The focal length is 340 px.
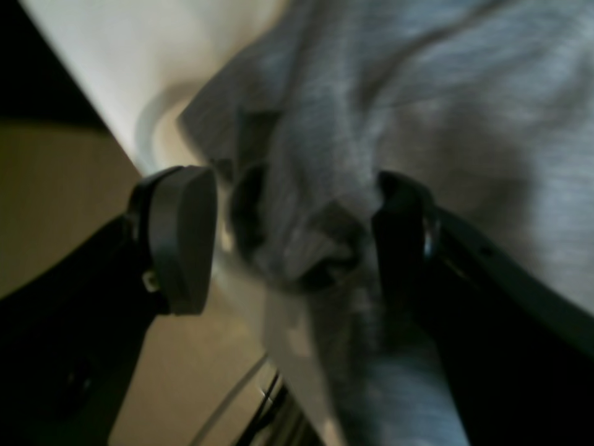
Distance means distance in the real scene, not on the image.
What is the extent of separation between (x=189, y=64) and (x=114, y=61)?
0.051 m

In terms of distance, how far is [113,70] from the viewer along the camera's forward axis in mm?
188

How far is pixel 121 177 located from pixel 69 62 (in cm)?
114.4

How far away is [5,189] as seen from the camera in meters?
1.470

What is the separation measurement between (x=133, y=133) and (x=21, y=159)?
1623 millimetres

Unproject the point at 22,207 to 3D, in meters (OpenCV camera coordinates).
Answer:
(-1.199, -0.069, 1.451)

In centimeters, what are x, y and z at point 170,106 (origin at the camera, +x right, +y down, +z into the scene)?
(-6.7, -6.2, 17.9)

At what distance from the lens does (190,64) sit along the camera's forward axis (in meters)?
0.170

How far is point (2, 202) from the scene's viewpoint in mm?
1492

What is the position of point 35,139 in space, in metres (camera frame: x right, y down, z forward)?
(-1.061, -0.340, 1.348)

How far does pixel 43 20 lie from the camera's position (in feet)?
0.653

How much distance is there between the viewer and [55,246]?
1421mm

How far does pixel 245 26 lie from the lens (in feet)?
0.516

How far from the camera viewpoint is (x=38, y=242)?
4.771ft

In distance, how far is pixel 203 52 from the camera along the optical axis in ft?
0.546

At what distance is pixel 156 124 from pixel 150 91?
0.057 feet

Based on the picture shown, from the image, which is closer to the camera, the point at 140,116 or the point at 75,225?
the point at 140,116

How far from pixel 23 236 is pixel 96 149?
2.077 ft

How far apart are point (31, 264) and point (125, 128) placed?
172.3 centimetres

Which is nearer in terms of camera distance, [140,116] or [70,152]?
[140,116]

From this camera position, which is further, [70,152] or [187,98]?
[70,152]
